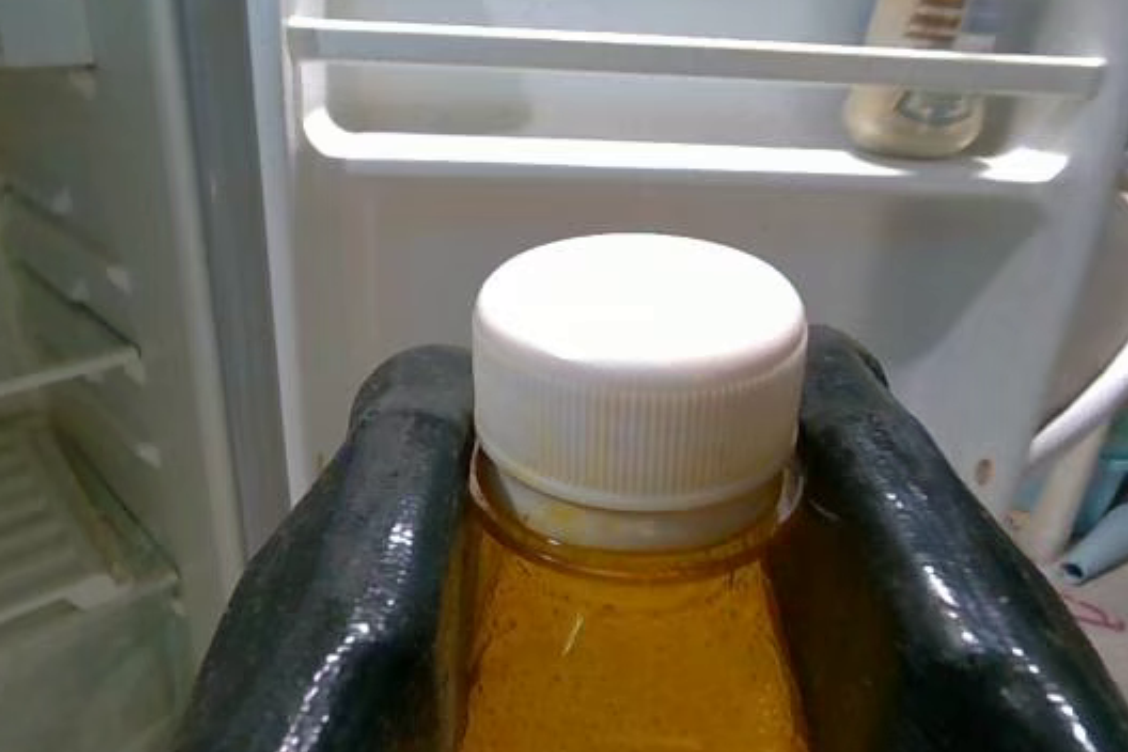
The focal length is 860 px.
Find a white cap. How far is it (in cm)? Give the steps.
Pixel: (639, 355)
Endpoints: (475, 373), (802, 373)
Span in pixels = 802 - 475 = 327 px
Real span ~ 2.6 cm
Depth = focal length * real span / span in pixels = 860 * 2.6 / 327 = 6.8 cm
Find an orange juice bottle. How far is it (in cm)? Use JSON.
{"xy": [633, 718], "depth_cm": 7.4}
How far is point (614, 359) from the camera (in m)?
0.062
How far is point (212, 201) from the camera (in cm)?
43.7
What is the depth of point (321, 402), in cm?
40.3
